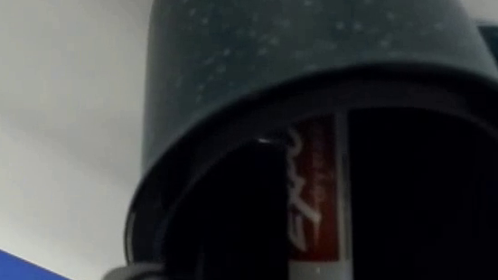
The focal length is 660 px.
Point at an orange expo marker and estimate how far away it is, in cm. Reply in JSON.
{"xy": [321, 245], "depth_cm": 15.3}
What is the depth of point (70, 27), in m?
0.213
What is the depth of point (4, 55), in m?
0.219
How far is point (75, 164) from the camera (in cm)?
25.7
